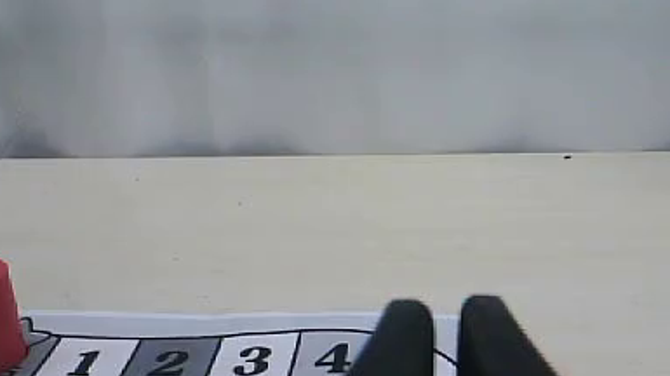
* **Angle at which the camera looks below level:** 26°
